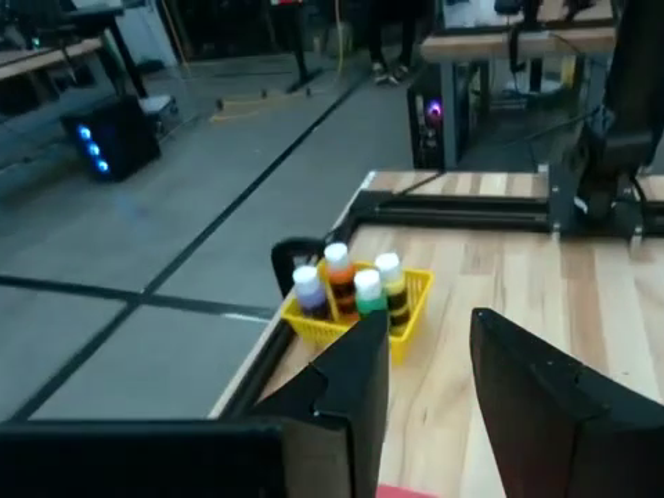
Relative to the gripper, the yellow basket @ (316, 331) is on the left.
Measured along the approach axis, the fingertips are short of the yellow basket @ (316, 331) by 348 millimetres.
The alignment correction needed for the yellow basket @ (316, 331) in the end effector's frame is 100 millimetres left and 200 millimetres down.
